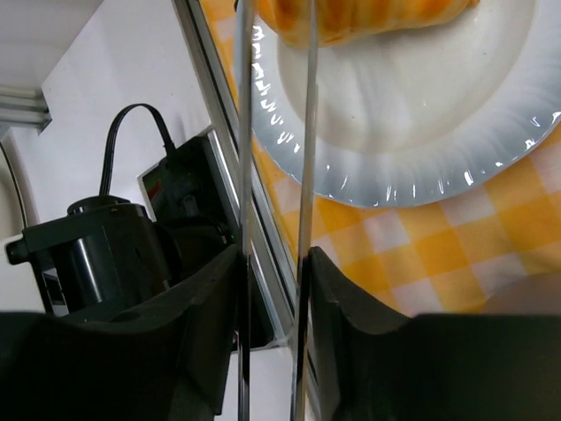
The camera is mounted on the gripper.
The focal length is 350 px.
Along the camera's viewing axis, the surface at (x=122, y=21) is 367 mm out.
Between the surface at (x=157, y=245) and the white plate at (x=422, y=104), the one that comes first in depth is the white plate at (x=422, y=104).
As far as I can tell, the surface at (x=188, y=393) is 75 mm from the camera.
The distance separating the white plate at (x=422, y=104) and the surface at (x=258, y=388) is roughly 270 mm.
The Euclidean distance from the surface at (x=188, y=393) to the surface at (x=8, y=140) measures 650 mm.
The surface at (x=359, y=292) appears at a camera distance of 92 mm.
From the lens, the surface at (x=8, y=140) is about 554 mm away.
In this image, the depth of the surface at (x=258, y=388) is roughly 313 mm.
